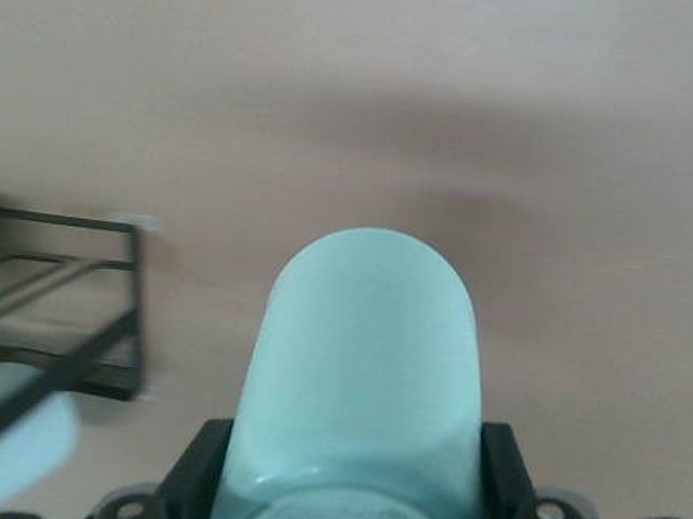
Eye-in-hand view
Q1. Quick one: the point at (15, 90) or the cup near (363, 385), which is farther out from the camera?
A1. point at (15, 90)

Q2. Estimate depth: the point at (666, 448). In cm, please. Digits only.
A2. 40.7

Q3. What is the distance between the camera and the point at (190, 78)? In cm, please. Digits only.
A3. 38.7

